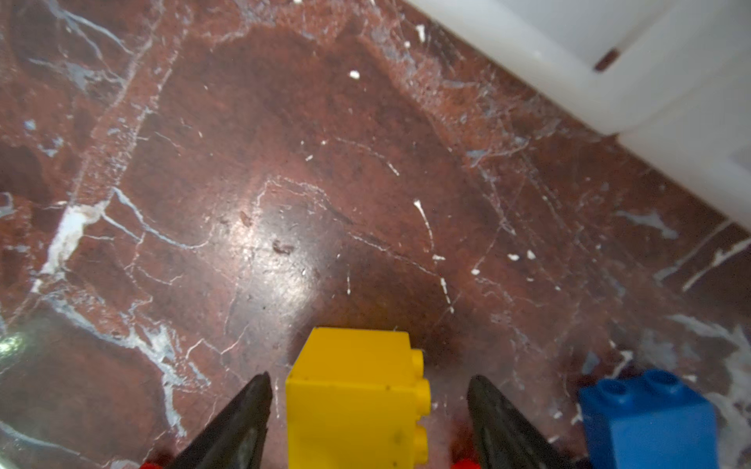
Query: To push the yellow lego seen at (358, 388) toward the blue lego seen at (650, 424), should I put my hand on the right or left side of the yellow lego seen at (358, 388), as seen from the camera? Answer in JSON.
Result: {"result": "left"}
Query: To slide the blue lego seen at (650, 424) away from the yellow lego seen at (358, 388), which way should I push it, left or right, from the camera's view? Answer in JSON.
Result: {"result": "right"}
